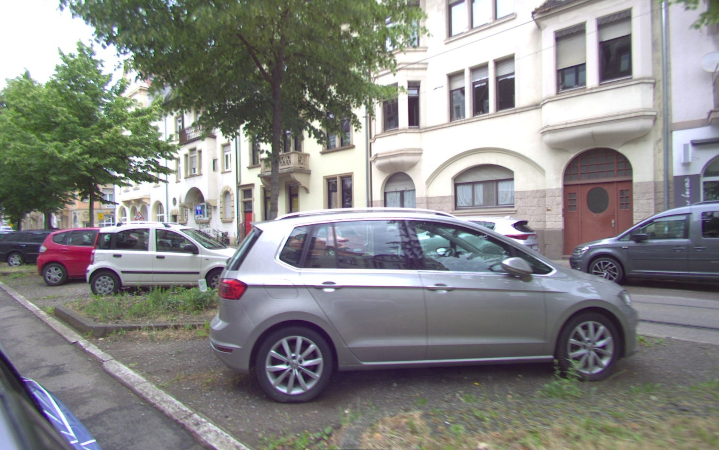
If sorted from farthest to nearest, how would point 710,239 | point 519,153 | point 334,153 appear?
1. point 334,153
2. point 519,153
3. point 710,239

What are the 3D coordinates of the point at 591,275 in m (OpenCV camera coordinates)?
(2.17, 0.46, 3.41)

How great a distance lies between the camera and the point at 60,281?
9859mm

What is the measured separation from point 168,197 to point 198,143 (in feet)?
27.2

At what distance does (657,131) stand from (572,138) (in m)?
2.24

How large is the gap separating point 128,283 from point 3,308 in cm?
227

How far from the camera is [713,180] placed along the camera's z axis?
36.2 ft

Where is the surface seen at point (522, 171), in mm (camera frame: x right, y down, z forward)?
(6275, -1874, 13919)

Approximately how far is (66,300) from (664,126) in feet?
53.6

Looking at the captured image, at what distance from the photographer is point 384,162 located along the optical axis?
679 inches

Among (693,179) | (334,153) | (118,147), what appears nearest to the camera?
(693,179)

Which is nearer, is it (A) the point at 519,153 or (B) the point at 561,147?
(B) the point at 561,147

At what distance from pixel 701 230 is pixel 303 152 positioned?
714 inches

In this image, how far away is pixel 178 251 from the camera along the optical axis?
787cm

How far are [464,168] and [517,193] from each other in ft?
7.85

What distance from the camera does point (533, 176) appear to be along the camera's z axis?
13671 mm

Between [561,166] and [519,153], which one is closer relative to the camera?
[561,166]

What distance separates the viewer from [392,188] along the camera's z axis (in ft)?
59.1

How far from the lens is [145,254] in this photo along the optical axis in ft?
25.5

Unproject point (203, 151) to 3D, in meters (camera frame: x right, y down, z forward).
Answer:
(-11.50, -5.38, 28.60)

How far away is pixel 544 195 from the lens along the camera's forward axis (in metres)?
13.4

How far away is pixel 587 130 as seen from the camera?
1191 centimetres

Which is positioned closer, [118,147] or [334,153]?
[118,147]
